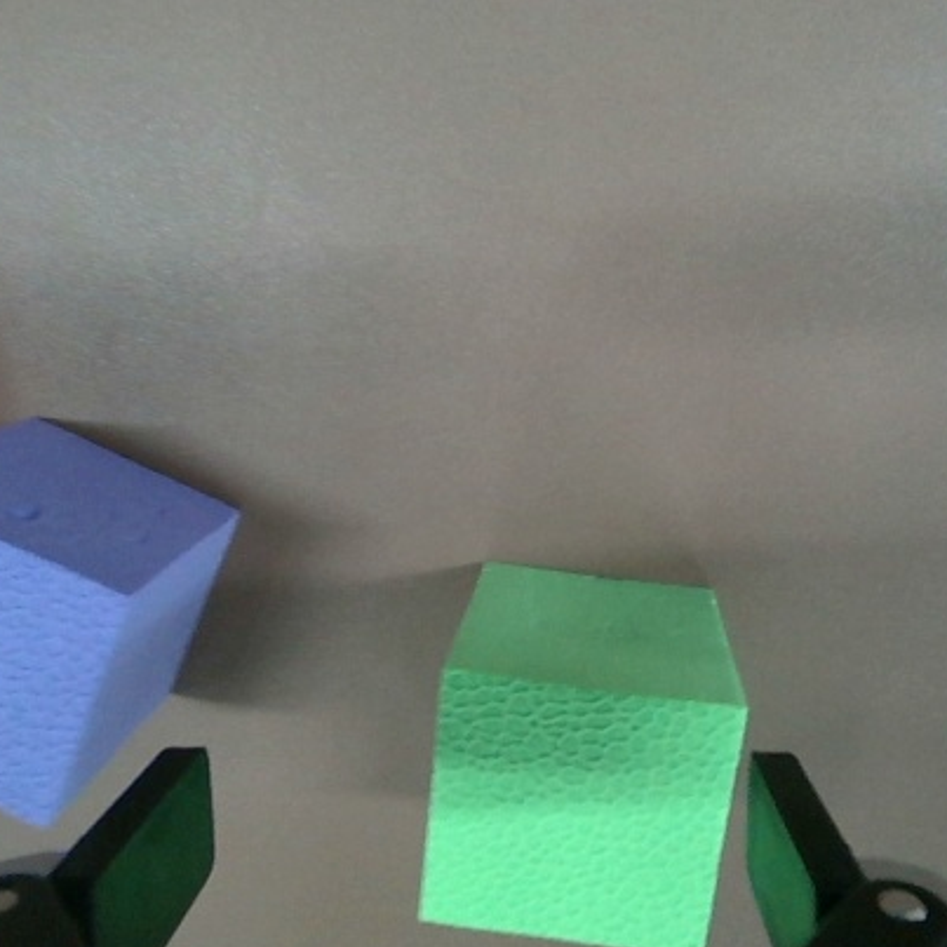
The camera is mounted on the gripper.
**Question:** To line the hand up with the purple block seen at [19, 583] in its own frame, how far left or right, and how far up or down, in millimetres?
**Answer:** Left by 94 mm, up by 35 mm

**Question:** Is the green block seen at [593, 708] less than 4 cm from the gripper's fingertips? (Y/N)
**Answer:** Y

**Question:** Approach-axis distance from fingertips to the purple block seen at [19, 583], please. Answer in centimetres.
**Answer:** 2.1 cm

